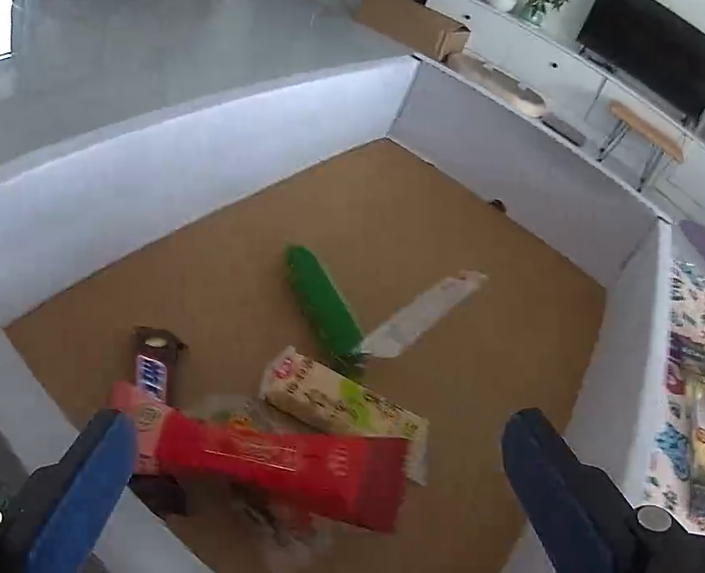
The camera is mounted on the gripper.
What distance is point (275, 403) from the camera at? about 25.3 centimeters
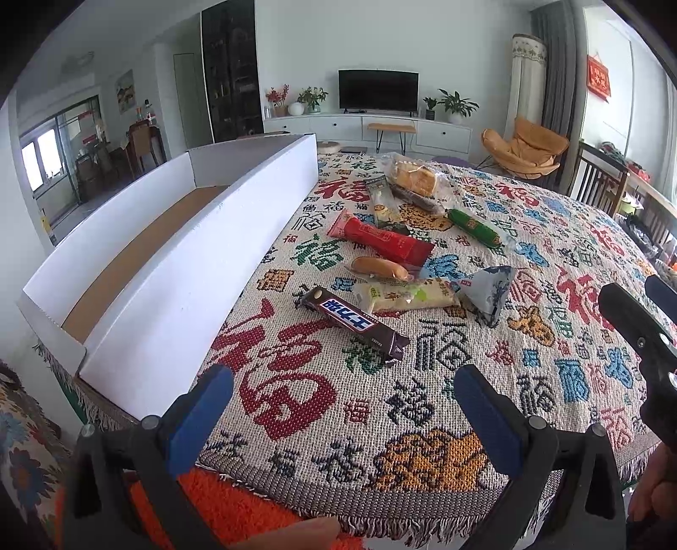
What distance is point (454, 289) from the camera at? about 23.9 centimeters
